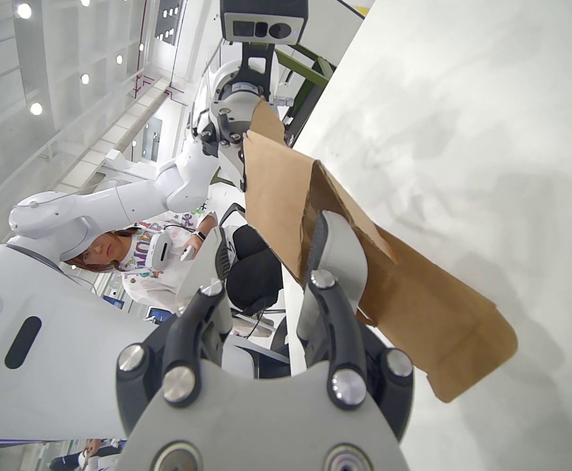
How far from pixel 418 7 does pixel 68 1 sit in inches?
219.92

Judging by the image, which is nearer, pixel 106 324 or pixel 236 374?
pixel 106 324

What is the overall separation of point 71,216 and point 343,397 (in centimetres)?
56.8

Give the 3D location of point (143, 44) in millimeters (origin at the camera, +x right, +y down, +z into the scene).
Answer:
(-3329, -4477, 4615)

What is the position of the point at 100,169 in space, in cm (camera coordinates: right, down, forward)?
(-387.6, -137.8, 431.2)

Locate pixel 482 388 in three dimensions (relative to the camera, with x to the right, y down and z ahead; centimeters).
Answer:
(14.6, 11.4, 16.1)

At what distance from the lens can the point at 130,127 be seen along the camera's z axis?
4792 millimetres

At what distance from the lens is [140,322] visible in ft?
1.465

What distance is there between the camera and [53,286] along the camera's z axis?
321mm

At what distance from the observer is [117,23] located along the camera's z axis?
380.4cm

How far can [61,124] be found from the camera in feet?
12.178

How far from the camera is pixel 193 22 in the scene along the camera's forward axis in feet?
13.374

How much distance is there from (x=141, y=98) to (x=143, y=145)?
46.72 inches

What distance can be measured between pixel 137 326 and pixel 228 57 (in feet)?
1.604

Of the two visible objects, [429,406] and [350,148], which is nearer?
[429,406]

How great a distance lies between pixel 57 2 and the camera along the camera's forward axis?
2.605 m

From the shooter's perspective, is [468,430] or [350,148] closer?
[468,430]

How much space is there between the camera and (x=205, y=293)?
8.2cm

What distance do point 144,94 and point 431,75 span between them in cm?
691.0

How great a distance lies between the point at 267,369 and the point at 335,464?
0.680m

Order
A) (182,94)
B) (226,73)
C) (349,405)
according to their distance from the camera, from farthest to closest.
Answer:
(182,94), (226,73), (349,405)

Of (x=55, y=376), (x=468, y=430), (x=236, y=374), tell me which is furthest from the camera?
(x=236, y=374)

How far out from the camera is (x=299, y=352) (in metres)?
0.402
